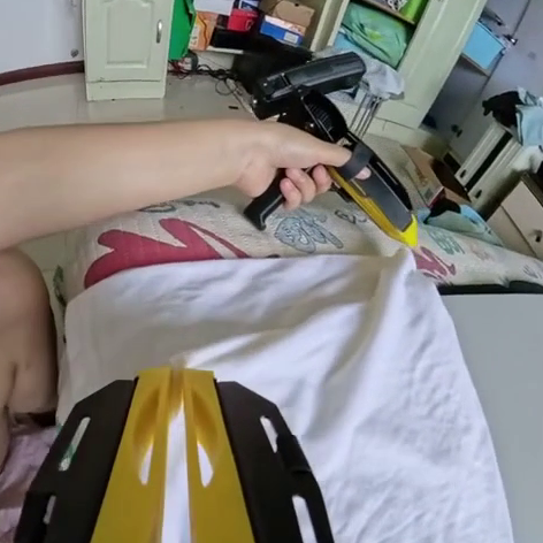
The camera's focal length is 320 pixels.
Check whether the point at [265, 132] lies at a greater depth than the point at [215, 528]. Return a boolean. -> True
Check whether the point at [275, 392] lies at a greater depth than the point at [108, 488]. Return a boolean. -> True
Check whether the point at [146, 92] lies at a greater depth than the point at [357, 459]. Return a boolean. -> True
